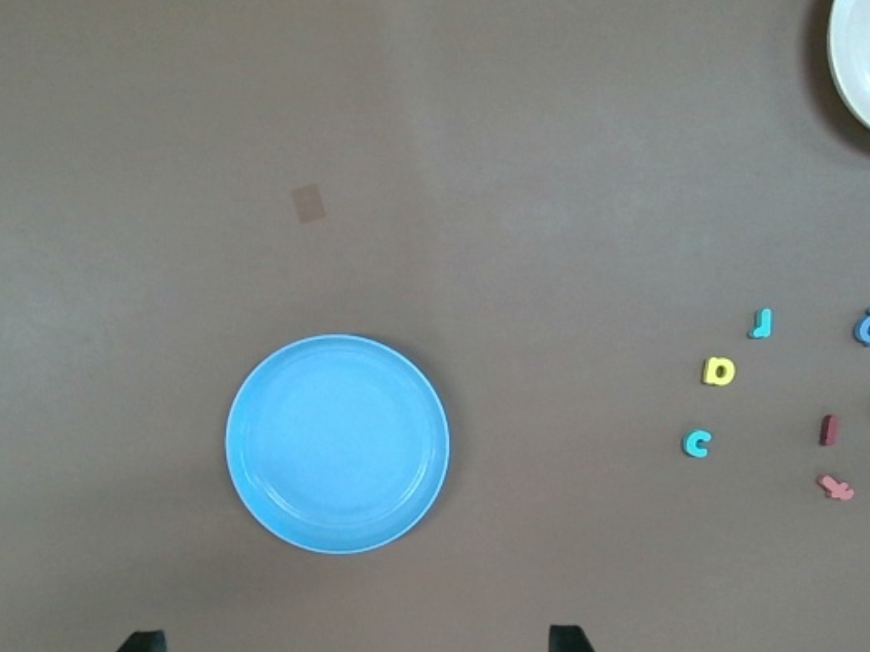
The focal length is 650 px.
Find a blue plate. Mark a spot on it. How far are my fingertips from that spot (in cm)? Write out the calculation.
Where the fingertips would meet: at (362, 643), depth ≈ 16.4 cm
Blue plate: at (336, 421), depth ≈ 58.7 cm
Forward = object depth - fingertip depth = 58.7 - 16.4 = 42.3 cm
Right of the fingertips ≈ -4.9 cm
Down from the fingertips ≈ -4.2 cm
Straight-line distance = sqrt(forward^2 + right^2 + down^2) = sqrt(42.3^2 + (-4.9)^2 + (-4.2)^2) = 42.8 cm
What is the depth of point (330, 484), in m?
0.593
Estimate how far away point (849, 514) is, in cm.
60.4
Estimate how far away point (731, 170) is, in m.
0.562
